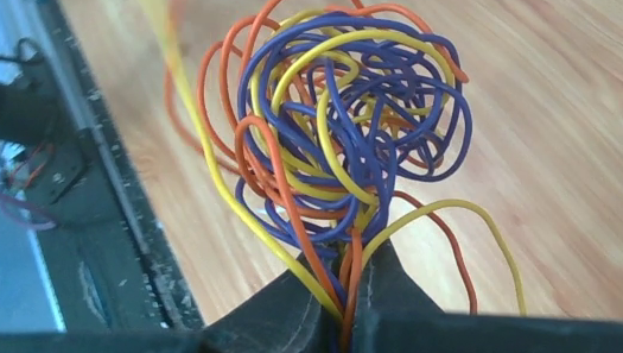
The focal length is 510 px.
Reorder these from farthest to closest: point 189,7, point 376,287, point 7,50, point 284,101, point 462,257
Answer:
point 7,50
point 189,7
point 462,257
point 284,101
point 376,287

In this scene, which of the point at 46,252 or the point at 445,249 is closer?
the point at 445,249

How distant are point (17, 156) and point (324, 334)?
662 millimetres

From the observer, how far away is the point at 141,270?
19.91 inches

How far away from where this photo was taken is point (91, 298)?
0.528m

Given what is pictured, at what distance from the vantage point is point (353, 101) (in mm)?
126

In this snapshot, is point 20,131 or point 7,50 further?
point 7,50

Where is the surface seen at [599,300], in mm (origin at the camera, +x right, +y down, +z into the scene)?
(173, 74, 286)

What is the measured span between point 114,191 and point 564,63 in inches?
17.57

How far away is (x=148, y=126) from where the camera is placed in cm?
54.2

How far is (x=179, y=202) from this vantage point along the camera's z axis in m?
0.497

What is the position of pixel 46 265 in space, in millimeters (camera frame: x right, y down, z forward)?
(-282, 96, 579)

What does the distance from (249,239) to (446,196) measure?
0.177 metres

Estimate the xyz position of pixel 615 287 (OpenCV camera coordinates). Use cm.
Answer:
(18.1, 6.6, 28.3)

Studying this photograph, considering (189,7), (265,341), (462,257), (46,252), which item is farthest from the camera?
(46,252)

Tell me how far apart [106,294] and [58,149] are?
187 mm

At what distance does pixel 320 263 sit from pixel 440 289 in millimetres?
255

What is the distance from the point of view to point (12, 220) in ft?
2.081

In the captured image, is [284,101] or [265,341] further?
[284,101]

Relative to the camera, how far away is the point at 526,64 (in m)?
0.337

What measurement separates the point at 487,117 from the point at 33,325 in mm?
515

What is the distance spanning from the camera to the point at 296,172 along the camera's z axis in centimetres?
12.3

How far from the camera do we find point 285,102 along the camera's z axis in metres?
0.123
